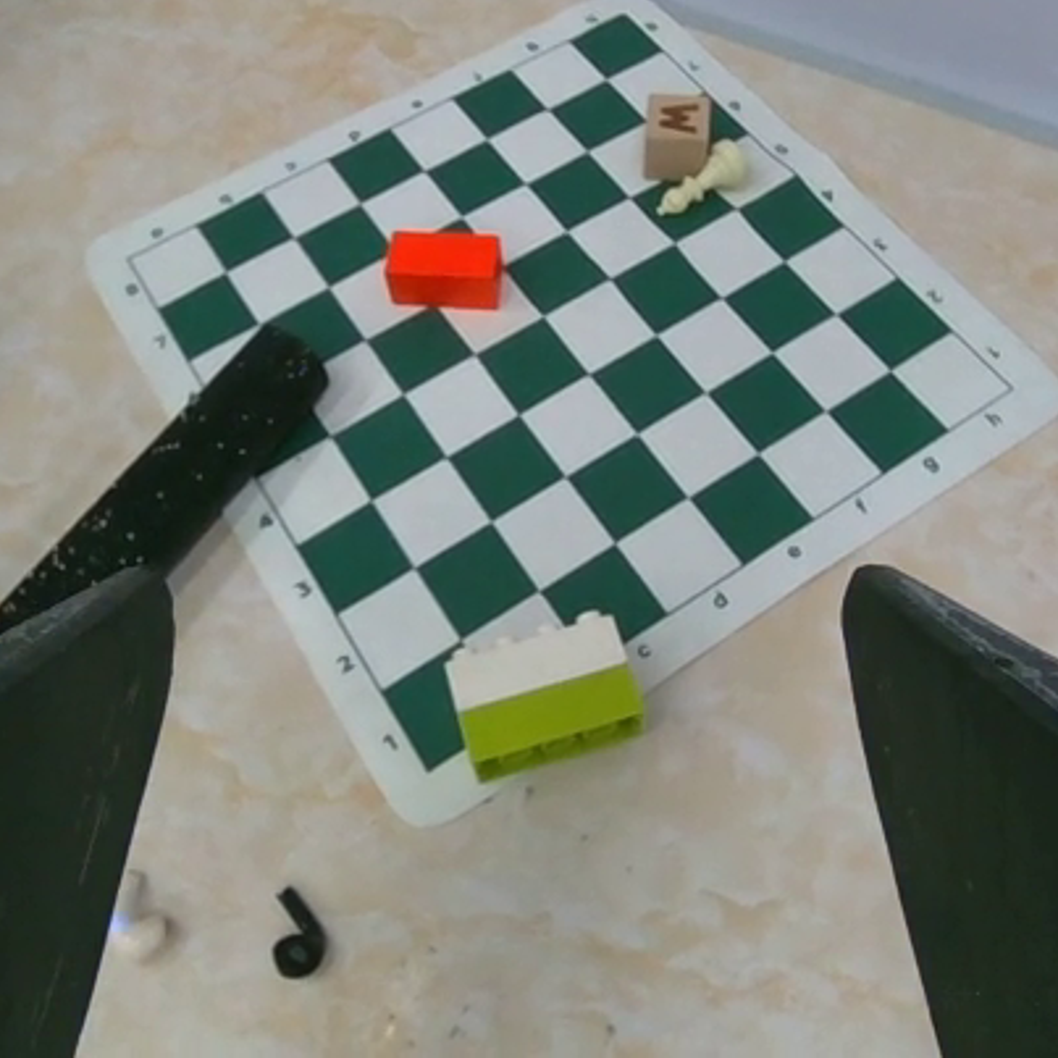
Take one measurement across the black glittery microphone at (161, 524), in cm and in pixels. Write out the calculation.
Actual size ≈ 3.9 cm
Opposite edges: (117, 482), (187, 549)
Size in the image = √((187 − 117)² + (549 − 482)²) = 97 px
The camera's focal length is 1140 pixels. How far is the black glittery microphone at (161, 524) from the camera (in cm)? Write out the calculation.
Depth = focal length × actual size ÷ size in the image = 1140 × 3.9 ÷ 97 = 45.8 cm
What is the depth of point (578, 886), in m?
0.40
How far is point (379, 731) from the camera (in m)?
0.43
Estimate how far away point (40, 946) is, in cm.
10.7
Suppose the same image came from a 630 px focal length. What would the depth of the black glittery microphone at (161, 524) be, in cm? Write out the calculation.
Depth = focal length × actual size ÷ size in the image = 630 × 3.9 ÷ 97 = 25.3 cm
